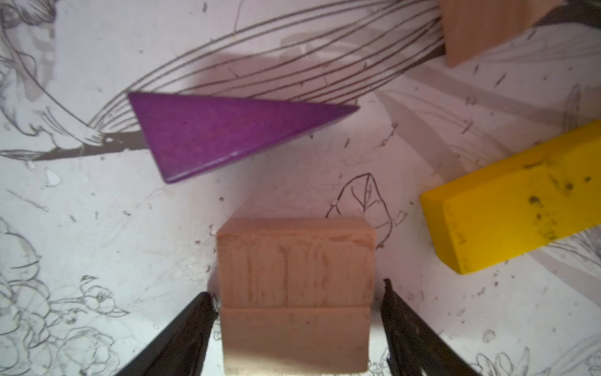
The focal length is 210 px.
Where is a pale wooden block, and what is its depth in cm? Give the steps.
Location: (276, 341)
Edge pixels: (222, 341), (368, 340)
Size in the image = √((368 - 222)² + (341 - 340)²) = 146 px
Physical size ≈ 5.9 cm
Distance = focal length × physical size / size in the image = 210 × 5.9 / 146 = 8.5 cm
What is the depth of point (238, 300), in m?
0.082
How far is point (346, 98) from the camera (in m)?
0.084
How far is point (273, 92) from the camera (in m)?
0.084
